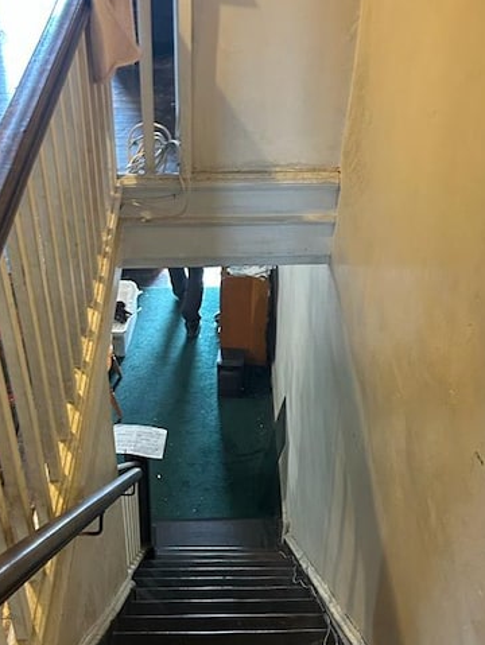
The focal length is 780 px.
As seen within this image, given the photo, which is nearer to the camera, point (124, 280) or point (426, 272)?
point (426, 272)

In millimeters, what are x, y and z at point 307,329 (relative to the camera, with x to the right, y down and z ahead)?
(323, 37, 3868)

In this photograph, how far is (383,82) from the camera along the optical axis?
233 cm

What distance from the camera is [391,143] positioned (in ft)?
7.29

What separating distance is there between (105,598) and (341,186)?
171 cm

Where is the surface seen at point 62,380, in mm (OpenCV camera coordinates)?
(-431, 140, 1854)

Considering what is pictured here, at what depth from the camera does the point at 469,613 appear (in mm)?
1404

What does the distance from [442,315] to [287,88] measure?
1441 millimetres

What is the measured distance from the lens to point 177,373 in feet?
20.5

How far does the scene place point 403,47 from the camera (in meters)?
2.09

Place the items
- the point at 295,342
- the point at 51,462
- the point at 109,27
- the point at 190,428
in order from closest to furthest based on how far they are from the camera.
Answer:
the point at 51,462
the point at 109,27
the point at 295,342
the point at 190,428

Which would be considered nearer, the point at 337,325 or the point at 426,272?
the point at 426,272

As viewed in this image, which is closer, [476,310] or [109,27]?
[476,310]

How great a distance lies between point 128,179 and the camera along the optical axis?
2.94 meters

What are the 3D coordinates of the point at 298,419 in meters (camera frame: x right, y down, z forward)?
(0.31, 0.54, 4.32)

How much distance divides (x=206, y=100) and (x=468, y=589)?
1982 mm

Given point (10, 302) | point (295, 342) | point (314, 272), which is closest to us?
point (10, 302)

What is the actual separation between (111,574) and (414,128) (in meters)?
1.84

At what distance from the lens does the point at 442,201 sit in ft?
5.51

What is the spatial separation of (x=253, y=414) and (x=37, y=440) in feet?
14.7

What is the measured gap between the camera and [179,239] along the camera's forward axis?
3.11 metres

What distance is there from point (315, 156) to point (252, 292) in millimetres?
2978

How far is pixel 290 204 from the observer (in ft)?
9.92
